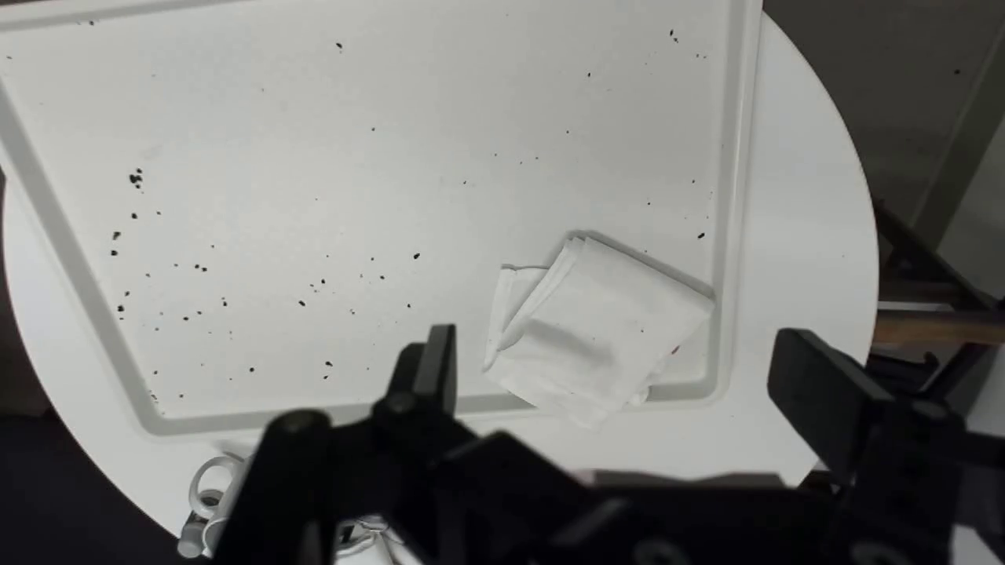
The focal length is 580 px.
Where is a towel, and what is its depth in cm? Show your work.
Position in the image: (604, 306)
Edges: (495, 289), (665, 364)
Size in pixels = sqrt((665 - 495)**2 + (364 - 289)**2) = 186 px
Real size ~ 19.2 cm
Depth = focal length * real size / size in pixels = 580 * 19.2 / 186 = 59.9 cm
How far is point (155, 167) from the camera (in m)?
0.518
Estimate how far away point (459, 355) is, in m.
0.614
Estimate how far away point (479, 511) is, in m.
0.091
